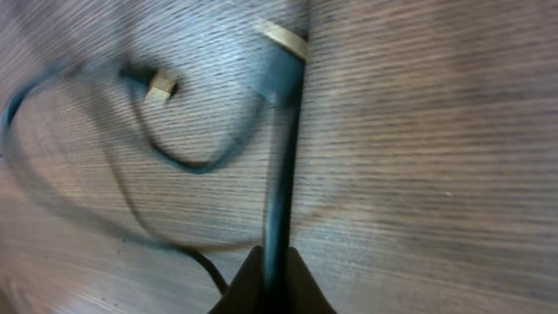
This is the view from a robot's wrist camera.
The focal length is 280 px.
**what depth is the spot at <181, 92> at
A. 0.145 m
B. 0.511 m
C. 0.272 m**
A

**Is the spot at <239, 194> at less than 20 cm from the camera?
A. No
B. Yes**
B

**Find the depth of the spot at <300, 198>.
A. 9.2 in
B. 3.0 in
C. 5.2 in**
C

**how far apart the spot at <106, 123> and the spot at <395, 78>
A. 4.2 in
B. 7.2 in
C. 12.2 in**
B

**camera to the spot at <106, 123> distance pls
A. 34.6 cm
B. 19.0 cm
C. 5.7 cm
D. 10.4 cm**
B

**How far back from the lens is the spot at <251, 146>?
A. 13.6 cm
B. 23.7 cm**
A

